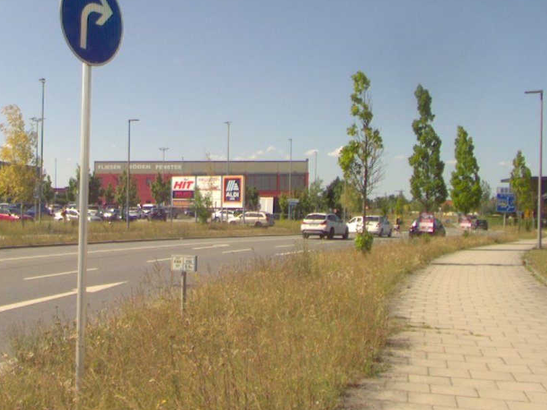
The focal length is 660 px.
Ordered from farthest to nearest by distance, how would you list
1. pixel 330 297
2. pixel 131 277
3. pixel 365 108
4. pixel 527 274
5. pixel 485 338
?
pixel 365 108 → pixel 527 274 → pixel 131 277 → pixel 330 297 → pixel 485 338

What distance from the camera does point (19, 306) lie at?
31.4 feet

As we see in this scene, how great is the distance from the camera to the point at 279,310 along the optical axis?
341 inches

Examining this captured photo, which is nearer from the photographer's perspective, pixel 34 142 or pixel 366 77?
pixel 366 77

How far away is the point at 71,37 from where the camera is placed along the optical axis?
4180 mm

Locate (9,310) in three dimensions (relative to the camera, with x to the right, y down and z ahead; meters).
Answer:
(-3.83, 1.49, 9.15)

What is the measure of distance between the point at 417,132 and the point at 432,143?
0.94 metres

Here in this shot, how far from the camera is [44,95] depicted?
151 feet

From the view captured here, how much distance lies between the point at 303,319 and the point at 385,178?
13.9 m

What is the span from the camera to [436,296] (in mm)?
12876

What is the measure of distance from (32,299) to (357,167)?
13.1 m

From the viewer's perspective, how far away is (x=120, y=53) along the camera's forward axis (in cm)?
468

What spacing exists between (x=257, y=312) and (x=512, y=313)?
162 inches

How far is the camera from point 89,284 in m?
12.8

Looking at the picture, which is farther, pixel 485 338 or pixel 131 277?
pixel 131 277

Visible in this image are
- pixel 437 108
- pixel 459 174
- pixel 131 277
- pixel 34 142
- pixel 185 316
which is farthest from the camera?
pixel 459 174

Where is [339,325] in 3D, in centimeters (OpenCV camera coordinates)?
(72, 133, 795)

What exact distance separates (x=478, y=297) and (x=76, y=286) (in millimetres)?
7332

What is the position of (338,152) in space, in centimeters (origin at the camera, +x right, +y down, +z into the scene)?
(188, -155, 2108)

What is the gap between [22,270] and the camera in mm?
14661

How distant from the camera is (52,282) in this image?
12.7m

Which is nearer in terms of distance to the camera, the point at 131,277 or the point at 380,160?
the point at 131,277

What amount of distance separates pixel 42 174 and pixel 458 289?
26.9m
